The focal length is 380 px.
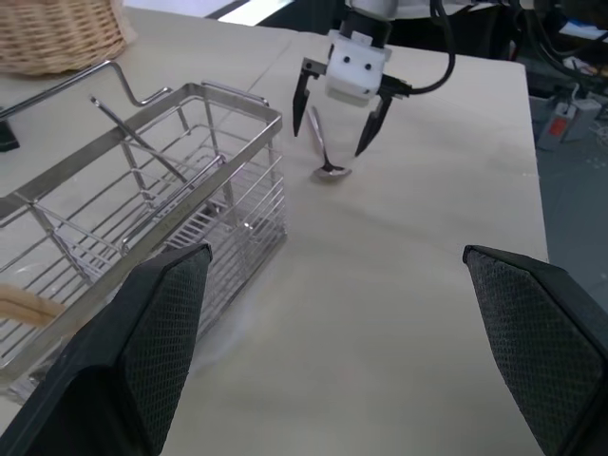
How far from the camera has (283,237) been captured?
0.347 meters

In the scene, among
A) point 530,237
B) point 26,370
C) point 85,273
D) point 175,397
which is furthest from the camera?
point 530,237

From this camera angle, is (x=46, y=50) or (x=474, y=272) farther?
(x=46, y=50)

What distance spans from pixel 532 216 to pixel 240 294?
0.296 metres

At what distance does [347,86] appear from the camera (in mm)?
316

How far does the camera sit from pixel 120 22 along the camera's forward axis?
575mm

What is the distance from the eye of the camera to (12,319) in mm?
190

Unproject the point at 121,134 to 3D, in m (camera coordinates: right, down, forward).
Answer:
(-0.119, -0.061, 0.241)

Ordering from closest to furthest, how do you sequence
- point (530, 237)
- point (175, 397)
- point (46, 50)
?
point (175, 397) → point (530, 237) → point (46, 50)

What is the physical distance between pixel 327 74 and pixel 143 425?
0.305 meters

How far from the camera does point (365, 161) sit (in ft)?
1.393

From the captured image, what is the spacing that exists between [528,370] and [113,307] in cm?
7.9

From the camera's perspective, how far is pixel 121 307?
6.5 centimetres

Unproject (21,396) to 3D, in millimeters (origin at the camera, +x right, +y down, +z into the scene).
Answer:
(-120, 71, 158)

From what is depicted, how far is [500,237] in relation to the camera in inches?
13.95

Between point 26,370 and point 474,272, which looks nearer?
point 474,272

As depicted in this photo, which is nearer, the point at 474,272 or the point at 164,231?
the point at 474,272

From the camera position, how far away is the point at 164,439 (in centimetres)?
7.0

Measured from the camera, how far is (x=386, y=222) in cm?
36.6

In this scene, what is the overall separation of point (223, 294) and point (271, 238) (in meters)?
0.063

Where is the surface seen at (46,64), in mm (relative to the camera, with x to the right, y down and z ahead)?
(-369, -235, 529)

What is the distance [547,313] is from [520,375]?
1.7cm

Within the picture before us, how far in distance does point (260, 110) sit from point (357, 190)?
0.168 m
